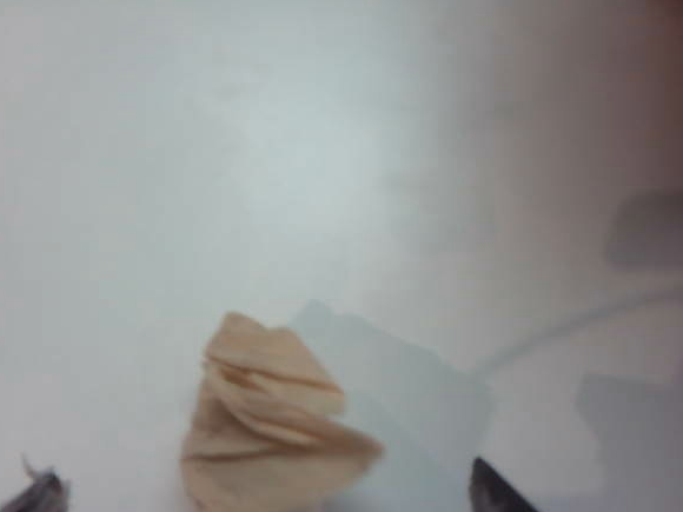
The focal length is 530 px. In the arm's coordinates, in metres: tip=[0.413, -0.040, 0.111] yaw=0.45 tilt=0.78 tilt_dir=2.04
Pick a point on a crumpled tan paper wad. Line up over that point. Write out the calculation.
Crumpled tan paper wad: at (272, 440)
Going straight down, the gripper lands at: (279, 469)
Error right in the picture ~ -0.002 m
Error up in the picture ~ 0.008 m
Picture right, in the arm's axes = (cos(yaw), sin(yaw)) = (cos(0.45), sin(0.45)) = (0.900, 0.435)
Picture up, in the arm's axes = (-sin(yaw), cos(yaw)) = (-0.435, 0.900)
Move = error right * picture right + error up * picture up = -0.002 * (0.900, 0.435) + 0.008 * (-0.435, 0.900) = (-0.005, 0.006) m
New position = tip + move = (0.413, -0.040) + (-0.005, 0.006) = (0.408, -0.034) m
Length of the move = sqrt((-0.005)**2 + 0.006**2) = 0.008 m
Lined up before moving (within 0.02 m)? 0.008 < 0.02, so yes
